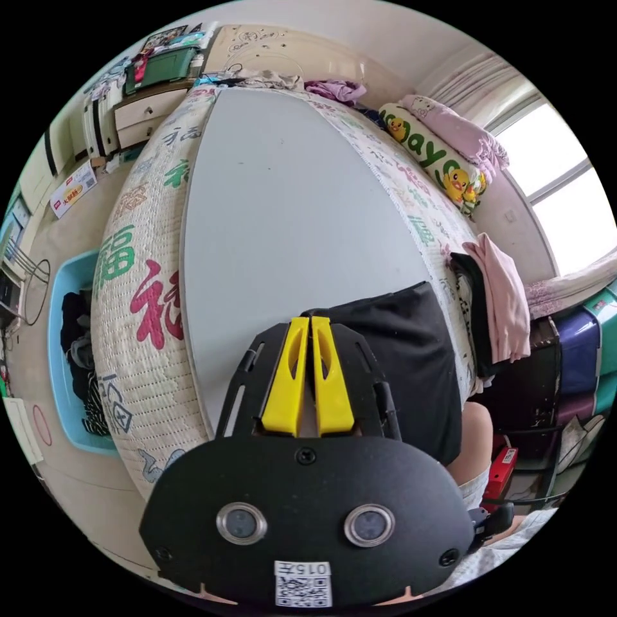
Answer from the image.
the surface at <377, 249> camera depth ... 0.304 m
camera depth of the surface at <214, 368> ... 0.163 m
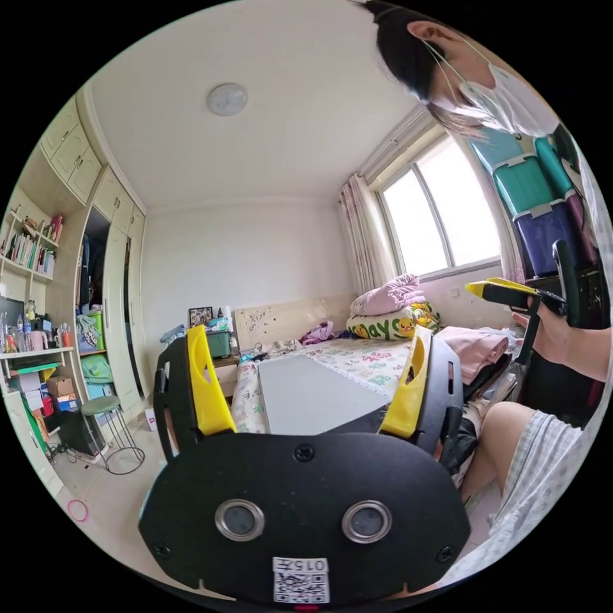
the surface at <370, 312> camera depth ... 1.714 m
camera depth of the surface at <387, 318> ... 1.493 m
